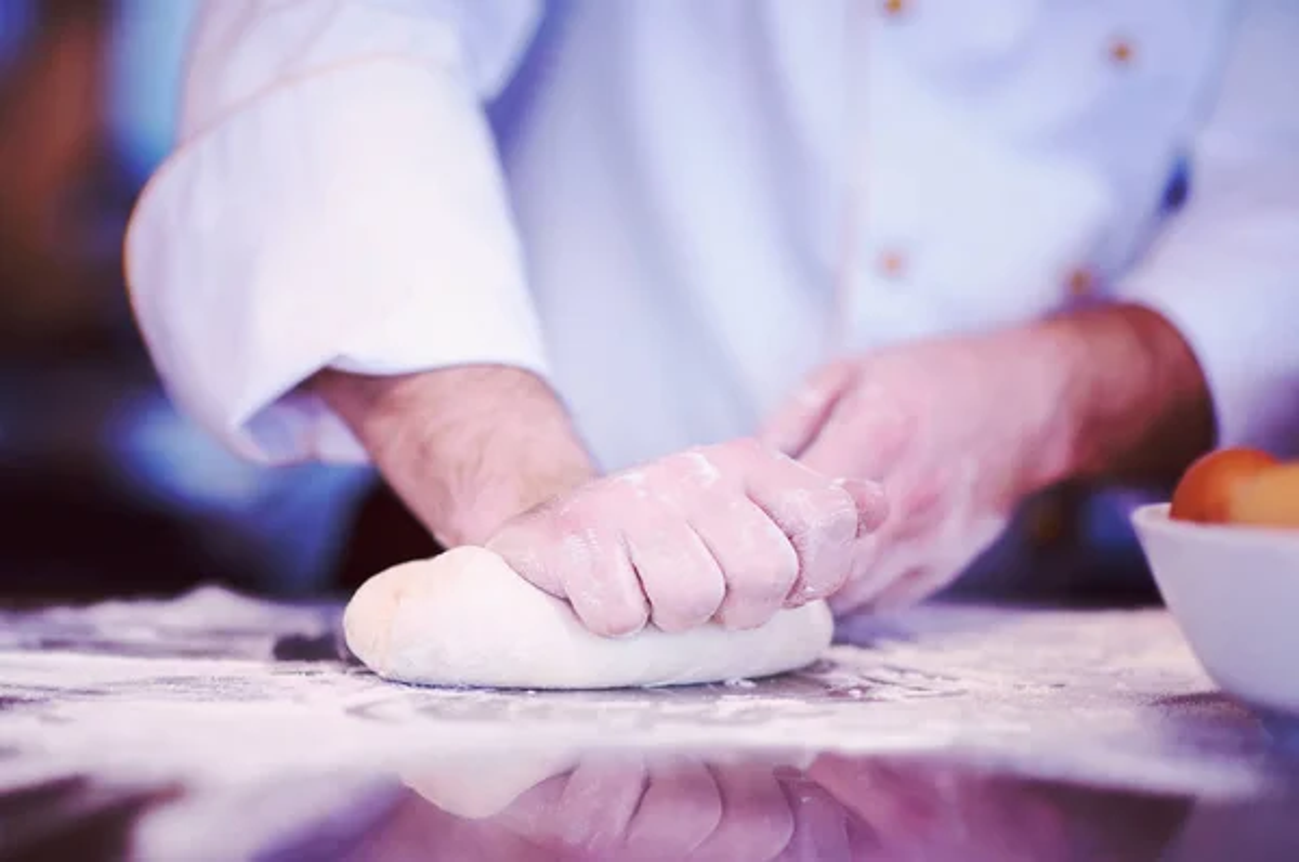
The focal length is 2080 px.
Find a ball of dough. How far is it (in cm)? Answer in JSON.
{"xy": [546, 633], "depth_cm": 56.0}
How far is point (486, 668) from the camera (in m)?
0.565
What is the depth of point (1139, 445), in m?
0.812
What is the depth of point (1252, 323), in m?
0.799
